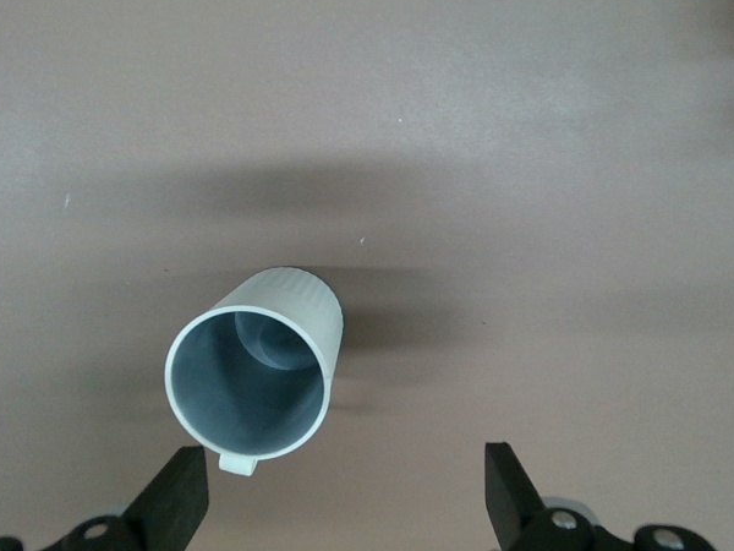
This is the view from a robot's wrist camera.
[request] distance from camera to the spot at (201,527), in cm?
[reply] 37.8
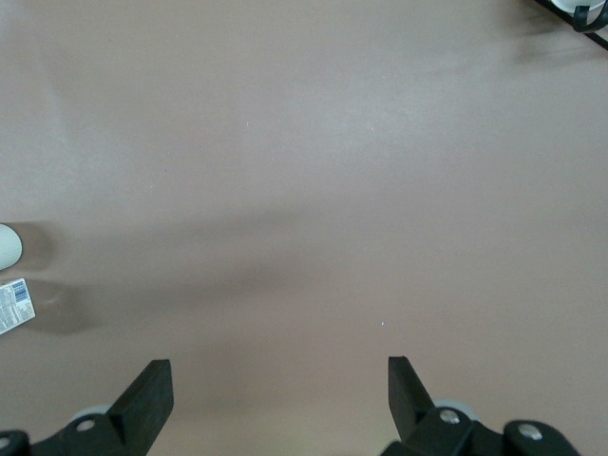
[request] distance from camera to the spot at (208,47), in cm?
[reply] 55.7
